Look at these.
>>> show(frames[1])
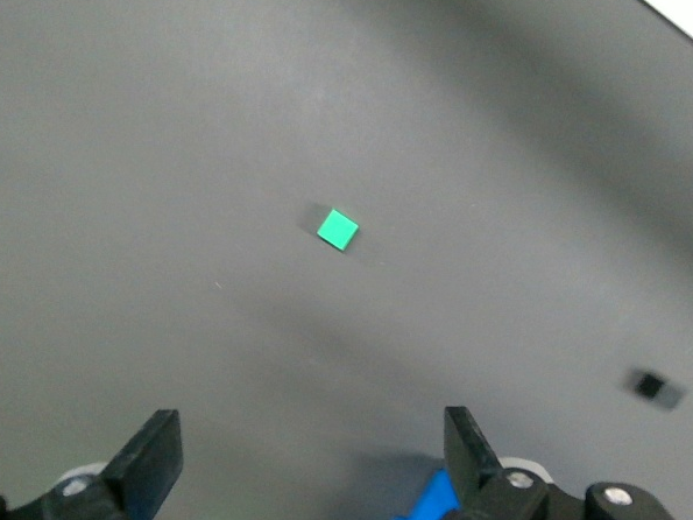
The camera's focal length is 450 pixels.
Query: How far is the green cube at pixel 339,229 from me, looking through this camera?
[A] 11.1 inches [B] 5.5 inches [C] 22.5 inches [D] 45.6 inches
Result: C
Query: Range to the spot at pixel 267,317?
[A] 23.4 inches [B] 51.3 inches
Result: A
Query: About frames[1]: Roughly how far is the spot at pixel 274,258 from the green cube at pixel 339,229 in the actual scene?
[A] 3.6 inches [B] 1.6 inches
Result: A
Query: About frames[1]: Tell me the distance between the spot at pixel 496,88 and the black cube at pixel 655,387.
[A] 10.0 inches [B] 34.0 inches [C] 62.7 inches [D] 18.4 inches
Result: D
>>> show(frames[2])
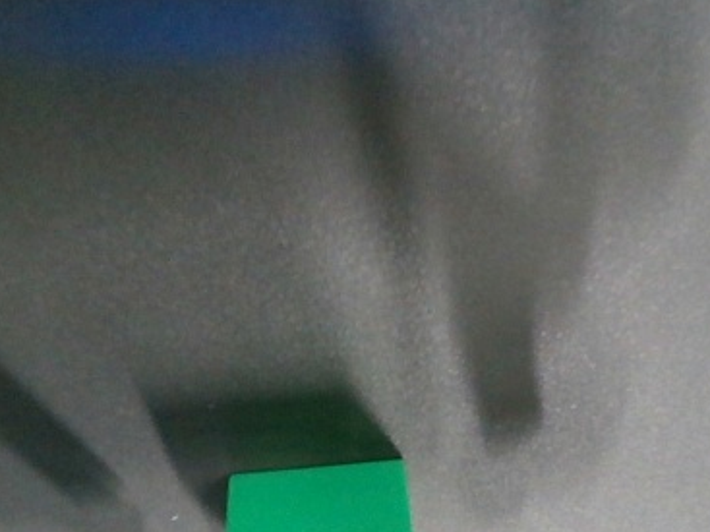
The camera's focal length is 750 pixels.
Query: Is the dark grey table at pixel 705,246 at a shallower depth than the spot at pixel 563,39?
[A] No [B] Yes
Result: A
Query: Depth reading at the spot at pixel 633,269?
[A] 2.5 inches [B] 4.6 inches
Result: B
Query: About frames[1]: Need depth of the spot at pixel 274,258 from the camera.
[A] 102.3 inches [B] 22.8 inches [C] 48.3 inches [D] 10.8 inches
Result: B
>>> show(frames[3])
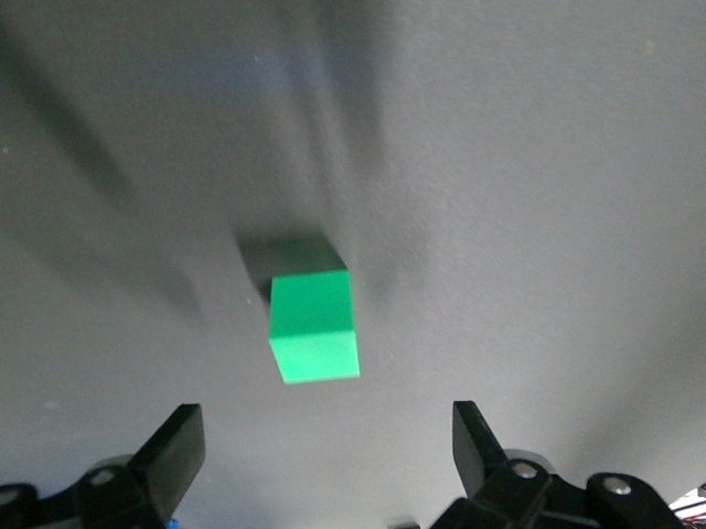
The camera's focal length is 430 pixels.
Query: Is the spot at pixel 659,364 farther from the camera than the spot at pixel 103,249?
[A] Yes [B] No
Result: A
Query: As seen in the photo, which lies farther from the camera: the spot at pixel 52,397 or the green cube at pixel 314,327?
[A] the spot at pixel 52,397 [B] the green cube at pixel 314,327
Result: A
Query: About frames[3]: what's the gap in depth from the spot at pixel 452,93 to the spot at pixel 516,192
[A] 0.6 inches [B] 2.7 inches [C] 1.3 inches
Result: C
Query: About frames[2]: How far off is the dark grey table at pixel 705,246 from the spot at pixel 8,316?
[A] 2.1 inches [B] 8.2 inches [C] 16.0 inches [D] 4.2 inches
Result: D
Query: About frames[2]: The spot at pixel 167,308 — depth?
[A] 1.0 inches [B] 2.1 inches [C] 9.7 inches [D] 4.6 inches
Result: D
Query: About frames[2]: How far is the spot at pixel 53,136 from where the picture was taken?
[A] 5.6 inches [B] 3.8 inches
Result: B
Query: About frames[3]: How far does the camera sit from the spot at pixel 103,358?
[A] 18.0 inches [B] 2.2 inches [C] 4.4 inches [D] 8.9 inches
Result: D
